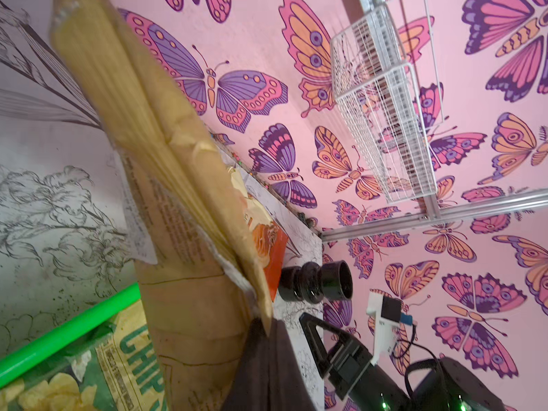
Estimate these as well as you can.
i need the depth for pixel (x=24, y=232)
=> Approx. 266 mm.
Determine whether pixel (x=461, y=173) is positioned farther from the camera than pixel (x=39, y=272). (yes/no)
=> Yes.
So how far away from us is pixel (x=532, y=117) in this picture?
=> Approx. 482 mm.
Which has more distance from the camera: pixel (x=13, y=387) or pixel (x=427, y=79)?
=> Pixel (x=427, y=79).
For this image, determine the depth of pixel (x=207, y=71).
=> Approx. 439 mm.
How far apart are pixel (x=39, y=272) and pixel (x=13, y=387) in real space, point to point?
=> Approx. 118 mm.
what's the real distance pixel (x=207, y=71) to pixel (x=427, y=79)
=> Approx. 420 mm.
